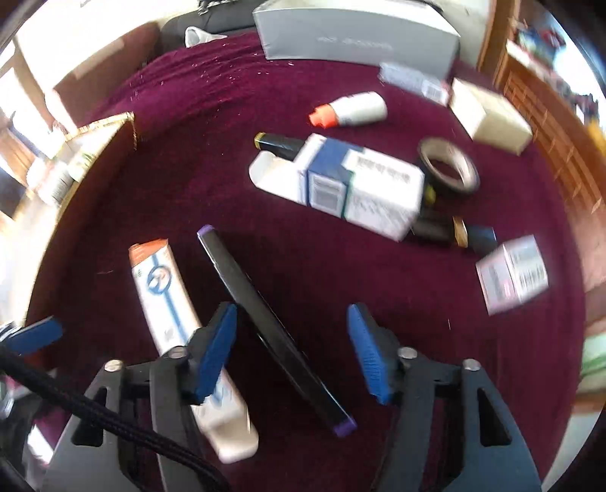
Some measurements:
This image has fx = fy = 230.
Which lies at the greater depth: point (203, 145) or the yellow-tipped marker seen at (278, 144)?
=> Point (203, 145).
Give the depth of point (97, 260) relative to the camera. (Unit: centimetres)
=> 16.3 cm.
From the camera, how far is point (425, 351) (centimetres)?
=> 11.5 cm.
point (389, 163) further from lens than point (424, 128)
=> No.
